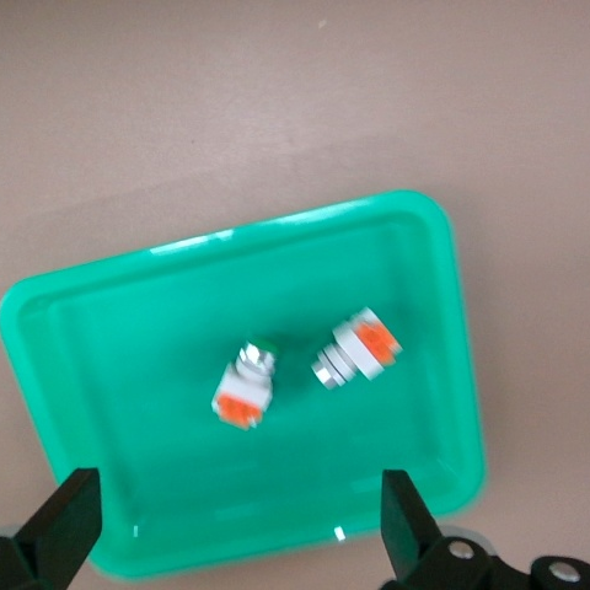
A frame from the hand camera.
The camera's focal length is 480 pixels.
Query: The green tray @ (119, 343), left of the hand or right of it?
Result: Left.
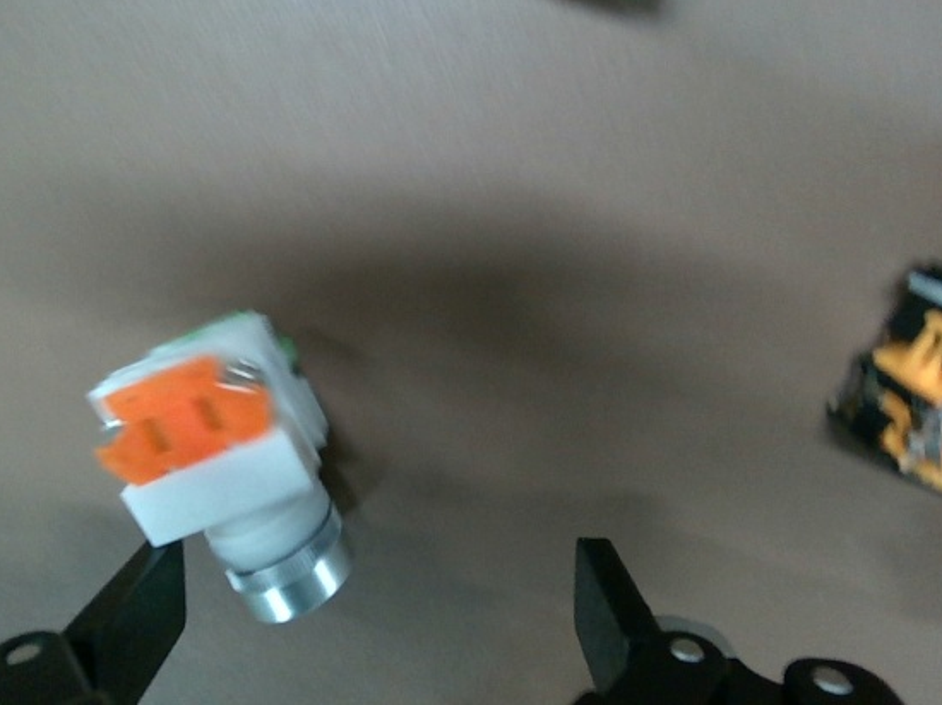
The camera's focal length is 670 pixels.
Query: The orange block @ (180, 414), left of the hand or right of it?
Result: Left.
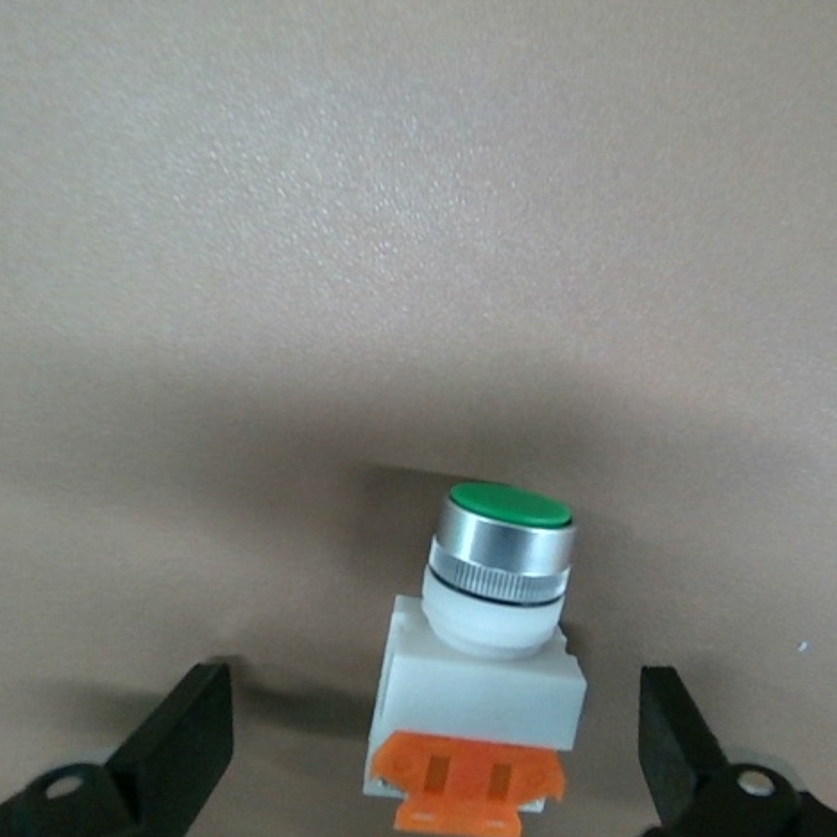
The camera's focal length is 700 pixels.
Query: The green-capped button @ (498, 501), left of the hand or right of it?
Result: Right.
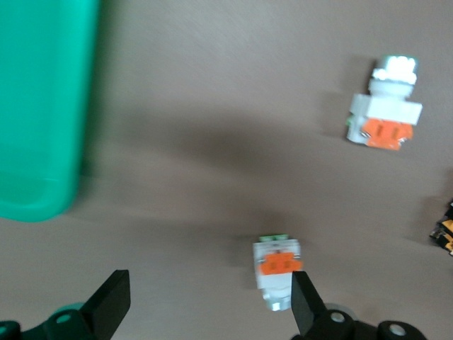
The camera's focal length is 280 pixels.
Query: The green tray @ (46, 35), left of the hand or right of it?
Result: Left.
